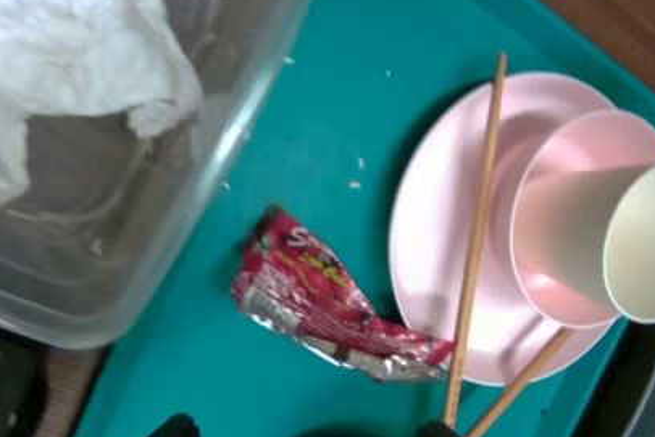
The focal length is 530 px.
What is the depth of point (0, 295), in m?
0.16
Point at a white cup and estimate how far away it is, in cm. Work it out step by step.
Position in the image: (618, 231)
Edge pixels: (611, 169), (626, 317)
Size in pixels = √((626 − 611)² + (317 − 169)²) = 149 px
True size ≈ 7.1 cm
Distance from the camera = focal length × true size ÷ size in pixels = 530 × 7.1 ÷ 149 = 25.3 cm
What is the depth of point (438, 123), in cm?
27.6
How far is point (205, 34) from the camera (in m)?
0.25
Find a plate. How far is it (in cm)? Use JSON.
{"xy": [546, 99], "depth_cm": 29.9}
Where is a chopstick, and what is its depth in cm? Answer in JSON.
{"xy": [471, 276], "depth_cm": 28.9}
